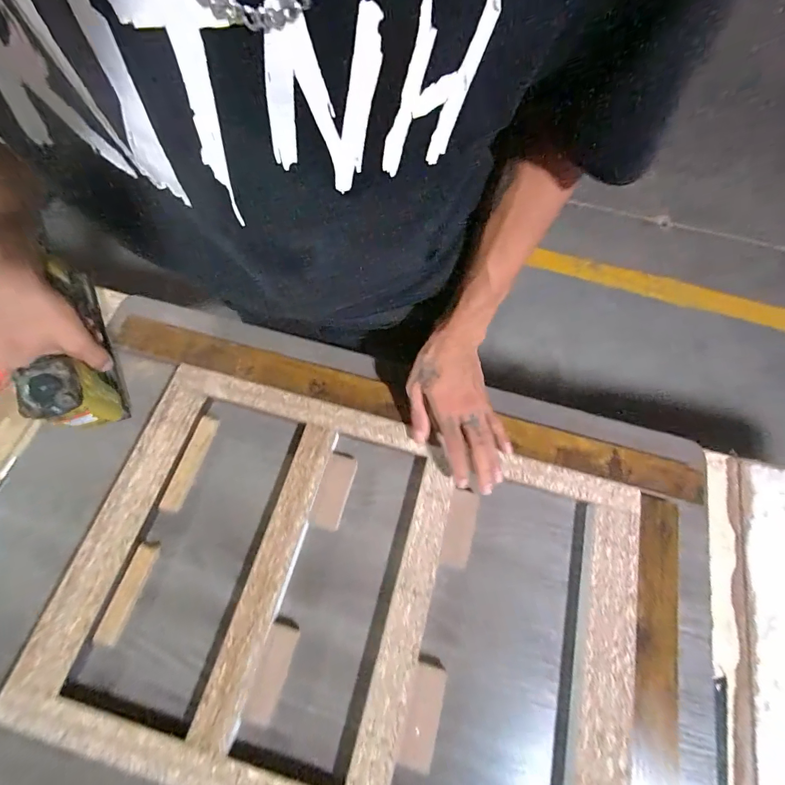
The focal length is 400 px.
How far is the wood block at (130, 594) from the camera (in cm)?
40.4
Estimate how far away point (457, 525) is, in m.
0.433
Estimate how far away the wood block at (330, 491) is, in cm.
44.2
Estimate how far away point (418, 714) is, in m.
0.365
